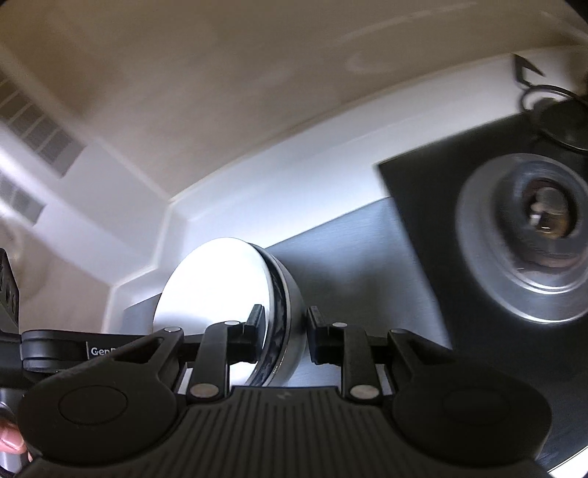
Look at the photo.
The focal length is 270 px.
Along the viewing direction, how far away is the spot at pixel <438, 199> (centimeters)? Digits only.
27.0
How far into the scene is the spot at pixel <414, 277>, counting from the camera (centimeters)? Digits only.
24.3
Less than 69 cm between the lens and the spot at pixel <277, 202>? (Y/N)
Y
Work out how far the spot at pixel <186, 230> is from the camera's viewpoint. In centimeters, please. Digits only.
50.2
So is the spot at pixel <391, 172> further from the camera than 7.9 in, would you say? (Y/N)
Y
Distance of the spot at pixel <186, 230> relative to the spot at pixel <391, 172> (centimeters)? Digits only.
38.0
